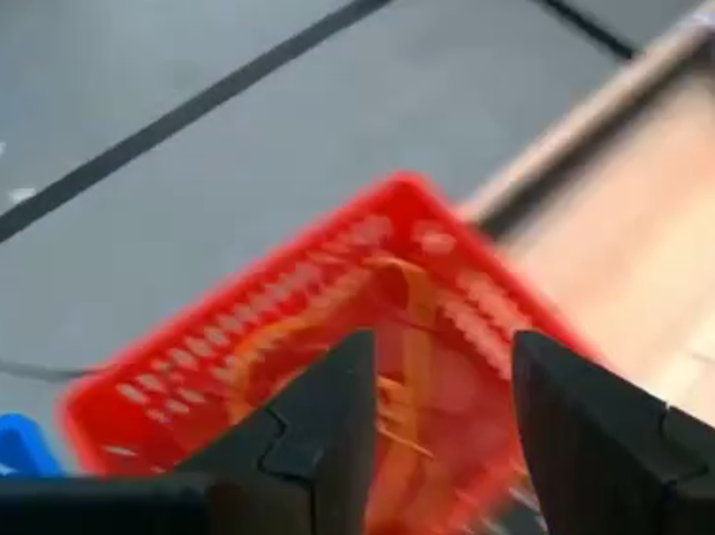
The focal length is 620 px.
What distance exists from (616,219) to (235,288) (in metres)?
0.328

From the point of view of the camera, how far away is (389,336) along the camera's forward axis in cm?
26.4

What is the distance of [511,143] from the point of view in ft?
5.016

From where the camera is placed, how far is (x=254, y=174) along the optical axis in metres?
1.528

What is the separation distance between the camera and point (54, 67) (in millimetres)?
1734

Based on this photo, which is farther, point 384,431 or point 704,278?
point 704,278

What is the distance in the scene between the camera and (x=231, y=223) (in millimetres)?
1469

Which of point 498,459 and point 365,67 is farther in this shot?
point 365,67

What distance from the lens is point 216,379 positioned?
0.248 m

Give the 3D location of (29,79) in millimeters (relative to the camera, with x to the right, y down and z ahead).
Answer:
(-894, -517, 1720)

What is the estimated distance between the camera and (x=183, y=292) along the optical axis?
139.6 centimetres

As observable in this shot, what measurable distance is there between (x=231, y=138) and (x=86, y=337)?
0.591 m

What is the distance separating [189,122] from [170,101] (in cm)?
9.7

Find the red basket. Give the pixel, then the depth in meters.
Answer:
(235,391), 0.248 meters

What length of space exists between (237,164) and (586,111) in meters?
1.169

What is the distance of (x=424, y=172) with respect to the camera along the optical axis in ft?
4.928

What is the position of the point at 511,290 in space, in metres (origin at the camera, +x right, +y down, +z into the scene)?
(0.056, 0.008, 0.222)

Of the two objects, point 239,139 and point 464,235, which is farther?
point 239,139
